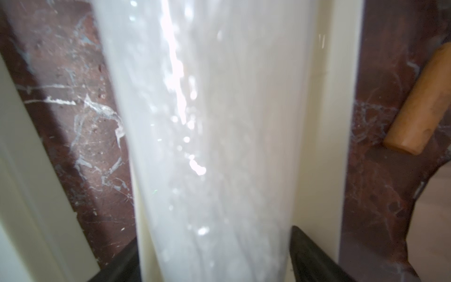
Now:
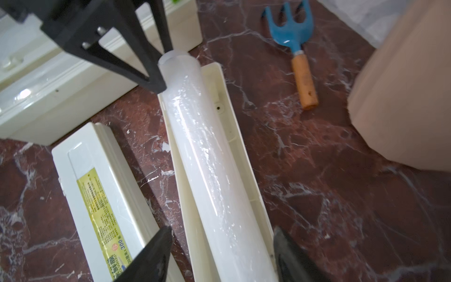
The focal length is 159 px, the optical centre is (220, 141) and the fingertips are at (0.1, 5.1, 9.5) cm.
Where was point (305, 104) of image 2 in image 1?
[402, 143]
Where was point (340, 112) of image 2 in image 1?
[413, 177]
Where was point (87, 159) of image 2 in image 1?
out of view
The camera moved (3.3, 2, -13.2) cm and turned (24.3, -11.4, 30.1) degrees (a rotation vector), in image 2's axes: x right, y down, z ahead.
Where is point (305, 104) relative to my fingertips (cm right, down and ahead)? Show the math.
Match in image 1: (402, 143)
Lens distortion: small
Without the rotation = (402, 143) rotated by (-24.3, 11.4, -30.1) degrees = (471, 92)
Disparity in x = 471 - 305 = 166 px
Pixels from centre = 471 - 220 = 251 px
Depth = (focal length * move right - pixels from centre * move ahead) / disparity = (159 * 3.3 - 251 * (-13.2)) / 166 = (524.7 - (-3313.2)) / 166 = 3837.9 / 166 = 23.1 cm
Right of the camera ≈ 12.5 cm
Down from the camera ≈ -5.1 cm
Offset = (right, down, depth) - fingertips = (12.5, -5.1, 23.1) - (0.1, 5.1, 9.5) = (12.4, -10.2, 13.6) cm
Would closing now pinch that exact spot? no
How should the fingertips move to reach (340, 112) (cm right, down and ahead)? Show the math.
Match in image 1: (413, 177)
Lens distortion: small
Without the rotation = (413, 177) rotated by (-24.3, 11.4, -30.1) degrees = (541, 114)
Disparity in x = 541 - 340 = 201 px
Pixels from centre = 541 - 220 = 321 px
Depth = (focal length * move right - pixels from centre * move ahead) / disparity = (159 * 3.3 - 321 * (-13.2)) / 201 = (524.7 - (-4237.2)) / 201 = 4761.9 / 201 = 23.7 cm
Right of the camera ≈ 18.1 cm
Down from the camera ≈ -4.0 cm
Offset = (right, down, depth) - fingertips = (18.1, -4.0, 23.7) - (0.1, 5.1, 9.5) = (18.0, -9.1, 14.2) cm
Would closing now pinch that exact spot? no
